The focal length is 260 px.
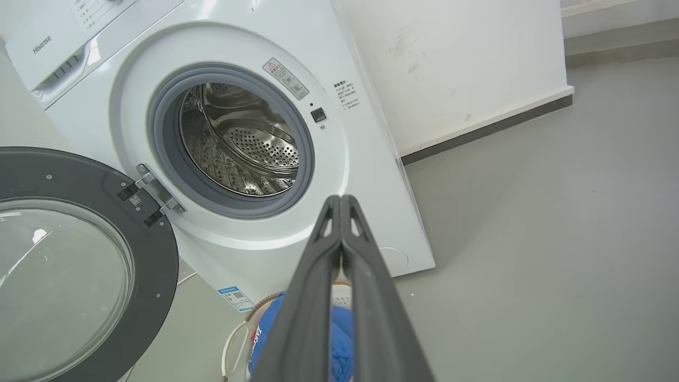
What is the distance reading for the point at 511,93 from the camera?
95.5cm

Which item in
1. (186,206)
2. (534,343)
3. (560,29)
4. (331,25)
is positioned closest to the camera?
(331,25)

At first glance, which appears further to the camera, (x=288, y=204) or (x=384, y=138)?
(x=288, y=204)

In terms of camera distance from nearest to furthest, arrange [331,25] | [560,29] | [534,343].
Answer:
[331,25] → [534,343] → [560,29]

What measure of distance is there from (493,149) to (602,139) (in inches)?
12.07

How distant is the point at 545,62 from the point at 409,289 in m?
0.921

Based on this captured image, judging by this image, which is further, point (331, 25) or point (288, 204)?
point (288, 204)

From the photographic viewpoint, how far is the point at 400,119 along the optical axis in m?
1.041

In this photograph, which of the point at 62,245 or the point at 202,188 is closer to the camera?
the point at 62,245

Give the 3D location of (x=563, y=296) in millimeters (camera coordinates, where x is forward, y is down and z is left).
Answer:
(492, 212, -443)

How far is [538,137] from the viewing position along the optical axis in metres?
0.896

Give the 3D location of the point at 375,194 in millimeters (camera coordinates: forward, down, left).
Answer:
(535, 12, -79)

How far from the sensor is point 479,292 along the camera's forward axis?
577mm

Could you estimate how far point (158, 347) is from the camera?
0.902m

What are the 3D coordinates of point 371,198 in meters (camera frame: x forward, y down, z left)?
(0.540, 0.020, -0.070)

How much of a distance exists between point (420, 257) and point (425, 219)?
23.1cm

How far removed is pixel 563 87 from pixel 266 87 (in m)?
1.087

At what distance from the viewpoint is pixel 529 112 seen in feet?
3.233

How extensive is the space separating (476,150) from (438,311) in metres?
0.674

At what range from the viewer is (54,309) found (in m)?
0.422

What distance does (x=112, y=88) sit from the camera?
0.465m

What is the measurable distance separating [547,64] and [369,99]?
0.880 metres

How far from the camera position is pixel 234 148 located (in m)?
0.951
